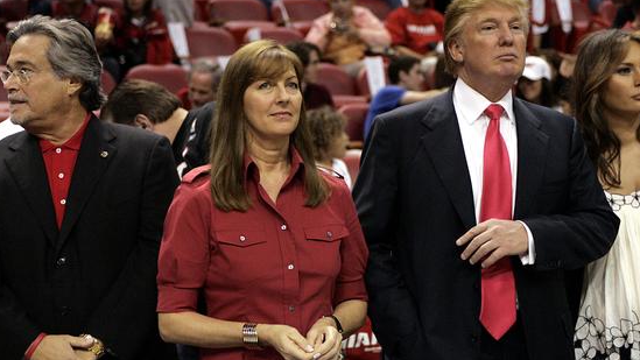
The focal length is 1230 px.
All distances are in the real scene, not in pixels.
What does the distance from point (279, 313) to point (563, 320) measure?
751 millimetres

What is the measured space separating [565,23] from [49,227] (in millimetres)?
7415

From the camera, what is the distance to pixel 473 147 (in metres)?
3.12

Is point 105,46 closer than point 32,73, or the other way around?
point 32,73

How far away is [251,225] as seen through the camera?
2.88m

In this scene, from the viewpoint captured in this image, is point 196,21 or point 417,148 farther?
point 196,21

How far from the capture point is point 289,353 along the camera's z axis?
274 centimetres

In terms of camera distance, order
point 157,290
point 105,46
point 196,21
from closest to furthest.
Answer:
point 157,290 → point 105,46 → point 196,21

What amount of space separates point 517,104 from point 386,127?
37cm

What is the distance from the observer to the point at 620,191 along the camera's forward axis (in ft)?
11.1

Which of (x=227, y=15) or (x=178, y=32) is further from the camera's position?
(x=227, y=15)

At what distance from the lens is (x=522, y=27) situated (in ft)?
10.4

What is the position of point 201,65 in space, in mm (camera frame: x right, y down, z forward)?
(-622, -598, 6425)

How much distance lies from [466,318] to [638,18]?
5845 millimetres

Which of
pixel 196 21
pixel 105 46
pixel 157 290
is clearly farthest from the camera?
pixel 196 21

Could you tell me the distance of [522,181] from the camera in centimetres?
308

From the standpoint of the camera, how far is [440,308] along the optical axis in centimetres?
303

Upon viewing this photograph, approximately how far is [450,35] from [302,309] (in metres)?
0.84

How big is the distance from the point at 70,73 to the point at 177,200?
0.47 metres

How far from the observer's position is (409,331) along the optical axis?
301 centimetres

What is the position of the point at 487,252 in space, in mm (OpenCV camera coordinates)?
(402, 173, 2934)

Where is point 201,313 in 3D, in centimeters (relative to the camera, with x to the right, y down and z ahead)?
(-29, 33, 300)

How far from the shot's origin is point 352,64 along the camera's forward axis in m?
9.36
